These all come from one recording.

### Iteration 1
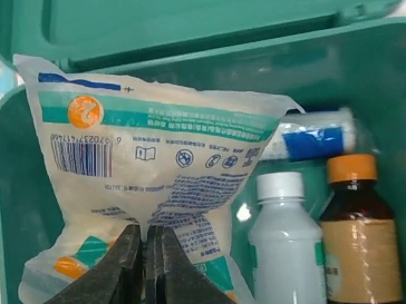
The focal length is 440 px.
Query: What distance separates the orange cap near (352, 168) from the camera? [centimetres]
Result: Roughly 27.8 cm.
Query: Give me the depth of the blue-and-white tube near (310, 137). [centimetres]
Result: Roughly 28.7 cm.
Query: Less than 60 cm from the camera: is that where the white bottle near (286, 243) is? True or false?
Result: True.

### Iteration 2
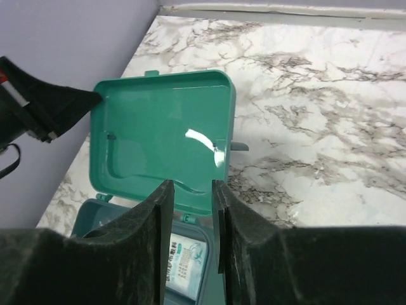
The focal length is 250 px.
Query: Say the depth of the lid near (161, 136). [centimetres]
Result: Roughly 32.0 cm.
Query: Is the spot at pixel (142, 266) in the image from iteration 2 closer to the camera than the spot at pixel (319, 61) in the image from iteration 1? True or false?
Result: True.
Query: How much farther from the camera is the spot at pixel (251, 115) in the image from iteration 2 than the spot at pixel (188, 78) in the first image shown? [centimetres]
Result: 19.5 cm.
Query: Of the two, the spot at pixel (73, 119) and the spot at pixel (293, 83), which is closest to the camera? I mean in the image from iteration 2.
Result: The spot at pixel (73, 119).
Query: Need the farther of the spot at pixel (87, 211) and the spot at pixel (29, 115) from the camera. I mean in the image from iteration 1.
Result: The spot at pixel (29, 115).
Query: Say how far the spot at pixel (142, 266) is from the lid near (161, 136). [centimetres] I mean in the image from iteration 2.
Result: Roughly 26.2 cm.
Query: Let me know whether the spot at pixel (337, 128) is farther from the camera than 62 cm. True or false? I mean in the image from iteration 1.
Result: False.
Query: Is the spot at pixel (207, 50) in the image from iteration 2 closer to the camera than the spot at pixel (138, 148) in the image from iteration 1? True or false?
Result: False.
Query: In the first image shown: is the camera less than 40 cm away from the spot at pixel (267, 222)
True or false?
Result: True.
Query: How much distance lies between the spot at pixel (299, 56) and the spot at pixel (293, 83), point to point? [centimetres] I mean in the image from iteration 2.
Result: Roughly 5.3 cm.
